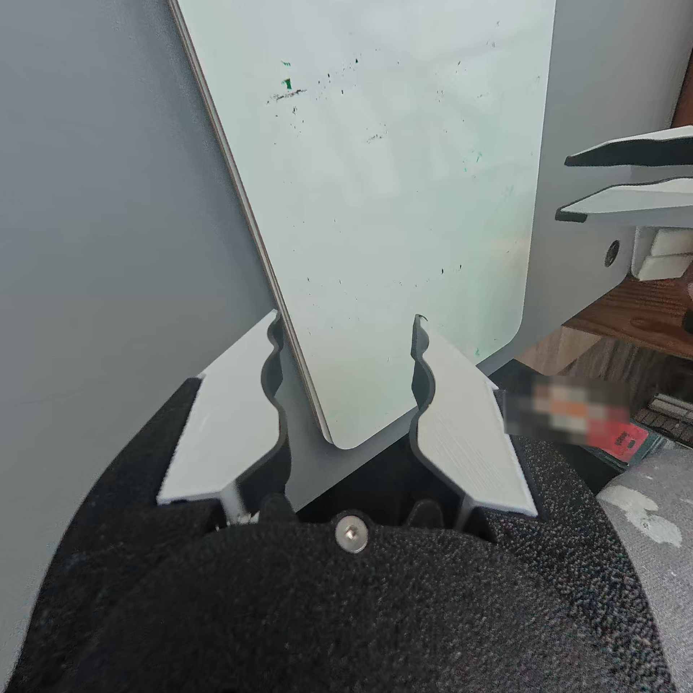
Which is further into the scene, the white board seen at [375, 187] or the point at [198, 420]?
the white board seen at [375, 187]
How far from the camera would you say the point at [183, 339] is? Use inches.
roughly 6.2 in
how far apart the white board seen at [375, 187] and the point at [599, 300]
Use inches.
roughly 32.3 in
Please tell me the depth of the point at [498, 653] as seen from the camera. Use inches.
roughly 1.5 in
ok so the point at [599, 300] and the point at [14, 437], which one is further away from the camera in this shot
the point at [599, 300]
